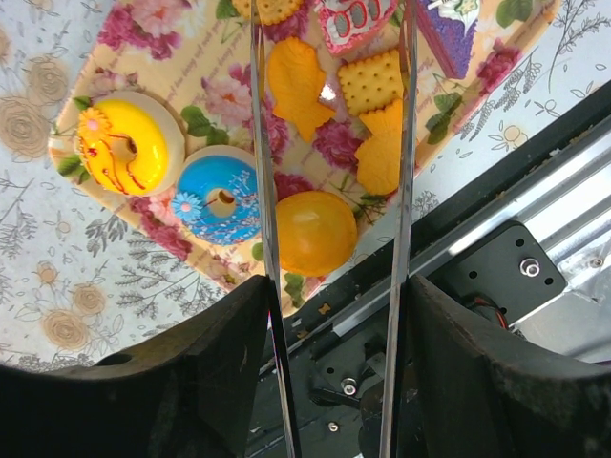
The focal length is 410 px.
Input: Quick one: depth of the spot at pixel (39, 176)?
A. 325 millimetres
B. 214 millimetres
Output: A
Input: The spot at pixel (221, 345) or the spot at pixel (83, 64): which one is farther away from the camera?
A. the spot at pixel (221, 345)
B. the spot at pixel (83, 64)
Output: B
Input: The spot at pixel (509, 302) is less than 140 millimetres from camera, true?
A. Yes
B. No
Output: B
Input: Tell me the distance from the viewpoint to the spot at pixel (576, 116).
A. 270 millimetres
B. 394 millimetres
Output: A
Input: How much distance separates the camera from the spot at pixel (569, 46)?
A. 247 millimetres
B. 174 millimetres
Output: A
Input: Estimate, in the real 3D scene, the distance from the spot at pixel (509, 302) to the spot at pixel (576, 116).
A. 142 millimetres
B. 71 millimetres
Output: A
Input: At what distance from the camera does the spot at pixel (521, 65) appear?
A. 135 millimetres
B. 254 millimetres
Output: B
